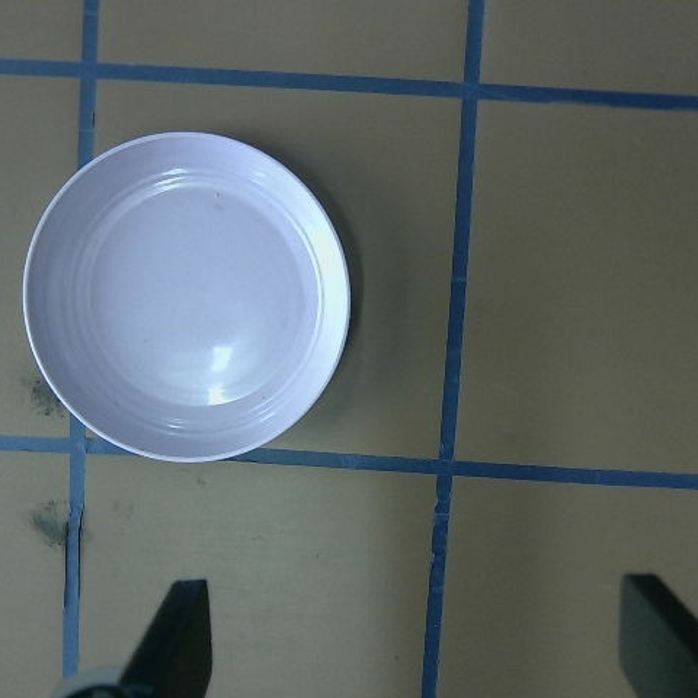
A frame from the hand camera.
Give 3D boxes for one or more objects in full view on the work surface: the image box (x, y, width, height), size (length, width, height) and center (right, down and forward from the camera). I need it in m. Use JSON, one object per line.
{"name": "white plate", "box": [23, 132, 326, 329], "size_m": [0.196, 0.194, 0.024], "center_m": [-0.100, -0.032, 0.427]}

